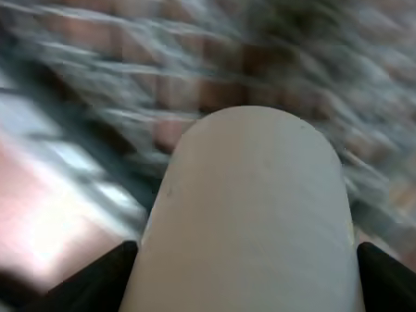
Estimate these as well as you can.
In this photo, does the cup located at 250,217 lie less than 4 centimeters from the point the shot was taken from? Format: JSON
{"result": false}

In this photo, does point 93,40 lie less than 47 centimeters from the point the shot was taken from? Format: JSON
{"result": true}

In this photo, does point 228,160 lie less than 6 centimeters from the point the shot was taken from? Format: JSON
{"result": false}

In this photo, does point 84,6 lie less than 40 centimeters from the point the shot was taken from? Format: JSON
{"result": true}

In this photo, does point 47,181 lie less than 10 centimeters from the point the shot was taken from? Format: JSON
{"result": false}

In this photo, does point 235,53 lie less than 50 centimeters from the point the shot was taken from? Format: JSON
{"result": true}

